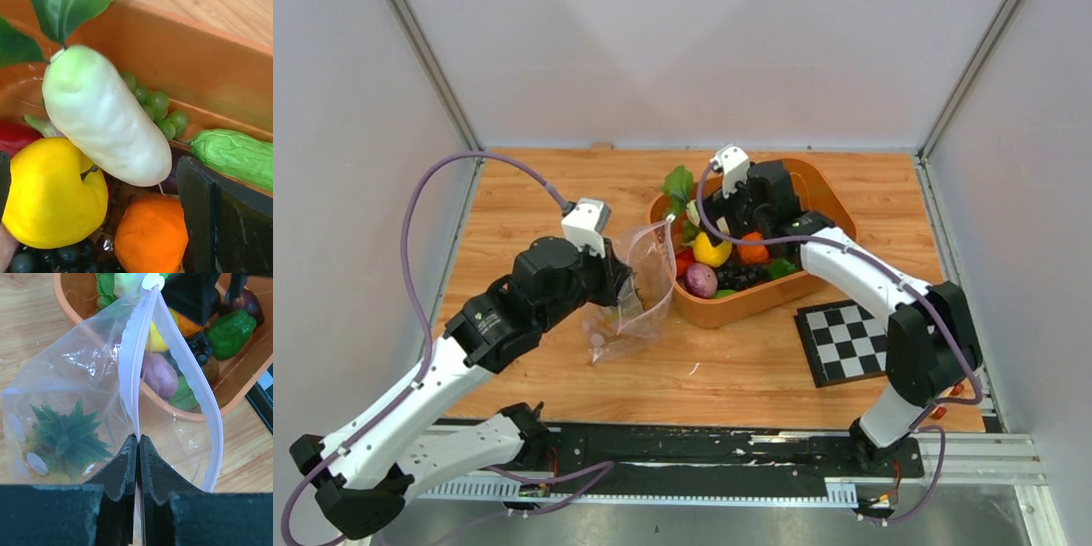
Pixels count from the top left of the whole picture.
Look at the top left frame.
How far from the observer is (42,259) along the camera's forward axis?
22.0 centimetres

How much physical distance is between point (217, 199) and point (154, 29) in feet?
0.395

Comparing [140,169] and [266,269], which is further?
[140,169]

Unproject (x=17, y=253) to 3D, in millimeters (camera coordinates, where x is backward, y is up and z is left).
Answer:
(-214, -87, 89)

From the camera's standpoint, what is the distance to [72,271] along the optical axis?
224 mm

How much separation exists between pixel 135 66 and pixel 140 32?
45mm

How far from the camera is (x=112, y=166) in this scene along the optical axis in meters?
0.195

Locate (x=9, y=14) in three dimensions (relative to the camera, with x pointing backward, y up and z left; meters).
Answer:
(-0.192, 0.085, 0.088)

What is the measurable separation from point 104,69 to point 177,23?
0.164 ft

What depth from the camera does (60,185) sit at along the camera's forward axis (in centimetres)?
18.4

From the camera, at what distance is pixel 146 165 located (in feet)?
0.656

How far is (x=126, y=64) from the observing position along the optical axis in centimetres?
23.1

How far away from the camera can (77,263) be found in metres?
0.228

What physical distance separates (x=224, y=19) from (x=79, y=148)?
0.278 meters

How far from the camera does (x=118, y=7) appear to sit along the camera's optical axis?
16.7cm

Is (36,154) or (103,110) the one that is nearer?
(103,110)

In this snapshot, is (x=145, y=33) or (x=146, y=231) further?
(x=146, y=231)
